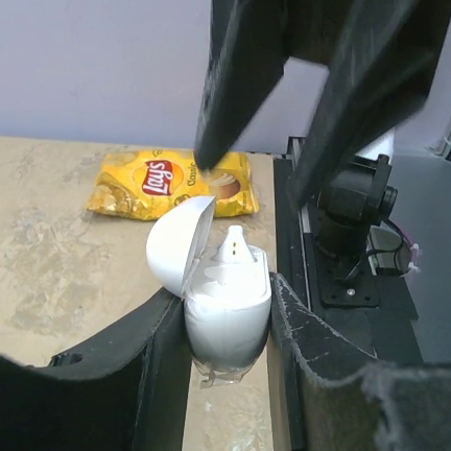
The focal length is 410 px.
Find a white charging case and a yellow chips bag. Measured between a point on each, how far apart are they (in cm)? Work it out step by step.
White charging case: at (221, 283), depth ≈ 11.3 cm
Yellow chips bag: at (140, 185), depth ≈ 60.9 cm
Offset in the image plane ≈ 17.2 cm
Depth offset = 60.9 - 11.3 = 49.6 cm
Total distance = √(offset in the image plane² + depth offset²) = √(17.2² + 49.6²) = 52.5 cm
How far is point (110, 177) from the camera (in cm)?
60.5
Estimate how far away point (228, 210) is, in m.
0.586
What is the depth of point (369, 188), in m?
0.438
